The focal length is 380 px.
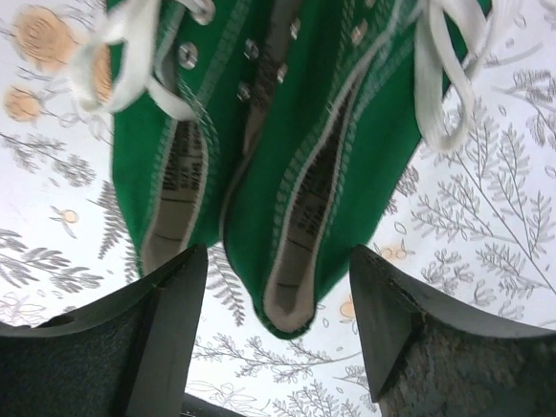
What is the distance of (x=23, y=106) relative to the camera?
203mm

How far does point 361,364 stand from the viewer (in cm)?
24.8

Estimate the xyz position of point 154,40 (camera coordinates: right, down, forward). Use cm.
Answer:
(-4.4, -6.0, 13.3)

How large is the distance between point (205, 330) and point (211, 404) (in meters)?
0.060

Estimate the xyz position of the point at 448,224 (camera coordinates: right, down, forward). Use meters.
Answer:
(0.100, 0.009, 0.219)

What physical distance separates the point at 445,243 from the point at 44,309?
10.03 inches

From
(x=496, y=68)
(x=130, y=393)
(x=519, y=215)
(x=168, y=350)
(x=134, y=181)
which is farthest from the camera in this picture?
(x=519, y=215)

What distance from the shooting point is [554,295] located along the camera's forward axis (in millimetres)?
232

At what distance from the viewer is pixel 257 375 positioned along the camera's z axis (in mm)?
252

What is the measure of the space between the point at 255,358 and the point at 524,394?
0.719 ft

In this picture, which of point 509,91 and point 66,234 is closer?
point 509,91

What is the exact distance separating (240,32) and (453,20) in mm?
75

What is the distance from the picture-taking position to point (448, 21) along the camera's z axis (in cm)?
12.4

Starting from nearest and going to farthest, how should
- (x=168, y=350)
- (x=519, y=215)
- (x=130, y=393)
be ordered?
(x=130, y=393) → (x=168, y=350) → (x=519, y=215)

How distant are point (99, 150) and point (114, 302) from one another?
147 mm

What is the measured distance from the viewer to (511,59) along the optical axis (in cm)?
19.3

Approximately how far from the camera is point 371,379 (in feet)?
0.369

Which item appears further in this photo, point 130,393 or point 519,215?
point 519,215

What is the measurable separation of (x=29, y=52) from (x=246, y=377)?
0.762 feet

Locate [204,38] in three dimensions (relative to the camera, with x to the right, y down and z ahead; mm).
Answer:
(-27, -62, 136)

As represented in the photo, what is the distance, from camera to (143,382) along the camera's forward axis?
80 mm

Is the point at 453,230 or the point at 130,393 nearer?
the point at 130,393

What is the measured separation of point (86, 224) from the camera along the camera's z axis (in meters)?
0.222
